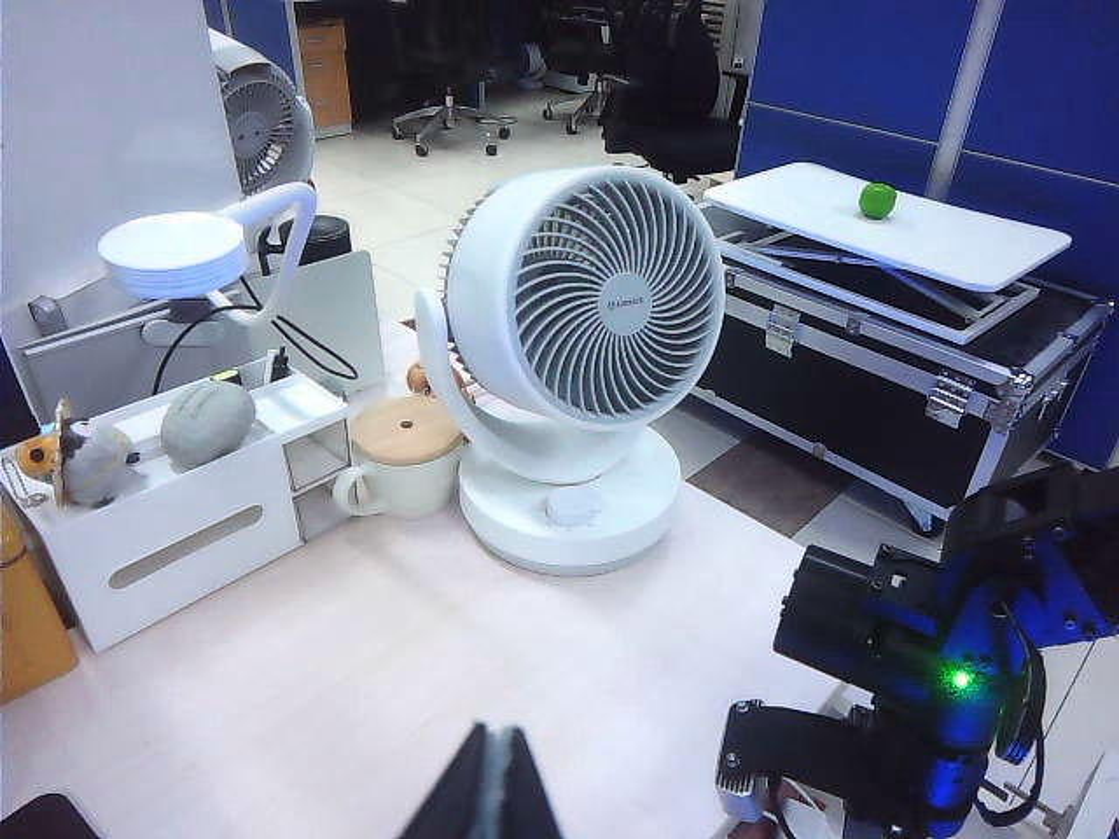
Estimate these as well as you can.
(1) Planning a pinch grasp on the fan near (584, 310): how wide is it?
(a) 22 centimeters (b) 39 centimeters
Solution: a
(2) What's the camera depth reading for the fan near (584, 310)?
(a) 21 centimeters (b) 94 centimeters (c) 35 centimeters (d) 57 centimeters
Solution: d
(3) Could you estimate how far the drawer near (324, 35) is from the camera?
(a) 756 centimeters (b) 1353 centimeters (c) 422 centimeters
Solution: c
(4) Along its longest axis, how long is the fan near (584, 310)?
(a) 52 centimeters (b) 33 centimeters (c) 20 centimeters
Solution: b
